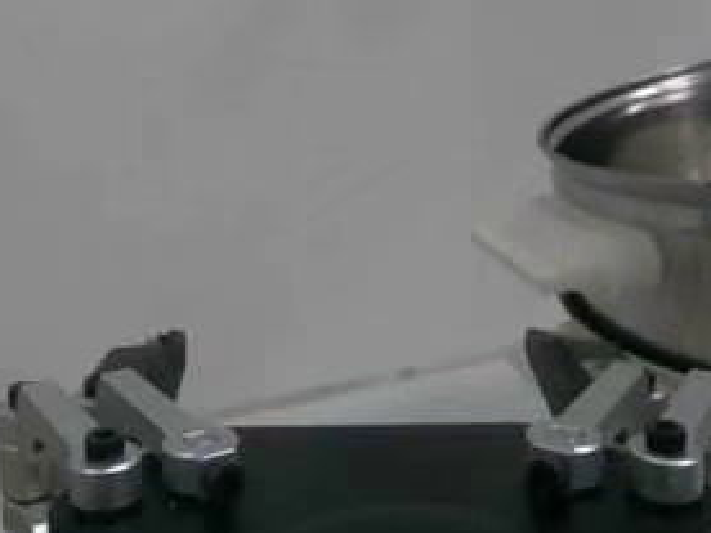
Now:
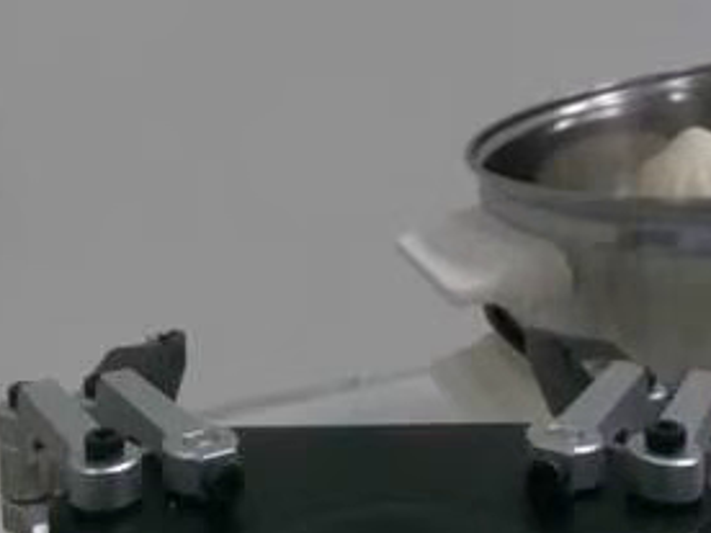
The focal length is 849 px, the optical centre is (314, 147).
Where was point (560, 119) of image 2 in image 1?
[631, 103]
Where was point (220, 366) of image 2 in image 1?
[280, 356]
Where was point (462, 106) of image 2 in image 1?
[519, 95]
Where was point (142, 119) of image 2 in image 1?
[202, 113]
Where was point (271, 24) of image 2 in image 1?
[328, 16]
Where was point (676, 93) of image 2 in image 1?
out of view
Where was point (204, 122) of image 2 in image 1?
[262, 114]
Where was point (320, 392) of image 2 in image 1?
[380, 381]
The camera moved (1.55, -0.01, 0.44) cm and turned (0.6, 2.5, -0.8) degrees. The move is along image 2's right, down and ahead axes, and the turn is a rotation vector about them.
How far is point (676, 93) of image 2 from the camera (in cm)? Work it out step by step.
Same point in image 1: out of view, so can't triangulate
Depth by eye ~ 47.5 cm
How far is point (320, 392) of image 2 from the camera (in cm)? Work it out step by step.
Same point in image 1: (380, 381)
Lens distortion: small
Without the rotation = (380, 381) rotated by (-0.6, -2.5, 0.8) degrees = (340, 391)
Disparity in x = 340 - 320 = 20 px
Pixels from centre = 340 - 314 = 26 px
Depth = (focal length * move right - pixels from centre * move ahead) / disparity = (849 * 1.55 - 26 * 0.44) / 20 = (1315.95 - 11.44) / 20 = 1304.51 / 20 = 65.2 cm
